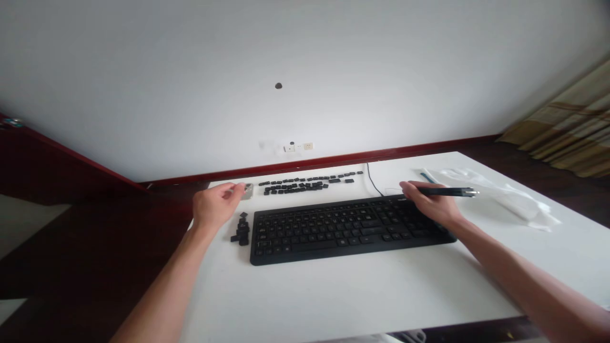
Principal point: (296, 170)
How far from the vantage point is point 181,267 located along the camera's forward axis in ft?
0.762

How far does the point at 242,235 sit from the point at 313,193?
0.749 feet

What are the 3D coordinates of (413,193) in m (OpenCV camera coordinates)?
(0.238, 0.061, 0.301)

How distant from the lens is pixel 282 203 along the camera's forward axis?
41.1 cm

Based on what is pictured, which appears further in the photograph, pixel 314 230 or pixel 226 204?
pixel 314 230

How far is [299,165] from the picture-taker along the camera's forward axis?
1408mm

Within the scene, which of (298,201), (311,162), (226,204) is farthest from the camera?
(311,162)

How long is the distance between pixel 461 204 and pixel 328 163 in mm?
1116

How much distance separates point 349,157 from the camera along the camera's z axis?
1.397 meters

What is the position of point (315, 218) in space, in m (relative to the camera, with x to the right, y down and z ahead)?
(0.047, 0.154, 0.362)

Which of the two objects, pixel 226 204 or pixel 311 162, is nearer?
pixel 226 204

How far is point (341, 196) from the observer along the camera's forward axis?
41.0 centimetres

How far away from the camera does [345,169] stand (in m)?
0.508

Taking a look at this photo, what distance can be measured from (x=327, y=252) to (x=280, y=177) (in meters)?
0.308

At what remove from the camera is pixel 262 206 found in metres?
0.413

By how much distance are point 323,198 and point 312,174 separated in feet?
0.411

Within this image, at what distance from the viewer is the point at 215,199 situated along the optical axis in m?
0.271

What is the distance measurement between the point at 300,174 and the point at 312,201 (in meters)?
0.141

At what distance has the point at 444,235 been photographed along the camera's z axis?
0.986ft

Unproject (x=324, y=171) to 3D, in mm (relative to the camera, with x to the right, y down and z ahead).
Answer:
(94, 2, 510)

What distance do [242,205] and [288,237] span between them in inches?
7.21

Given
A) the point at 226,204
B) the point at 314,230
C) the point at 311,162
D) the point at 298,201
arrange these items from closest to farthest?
the point at 226,204 → the point at 314,230 → the point at 298,201 → the point at 311,162
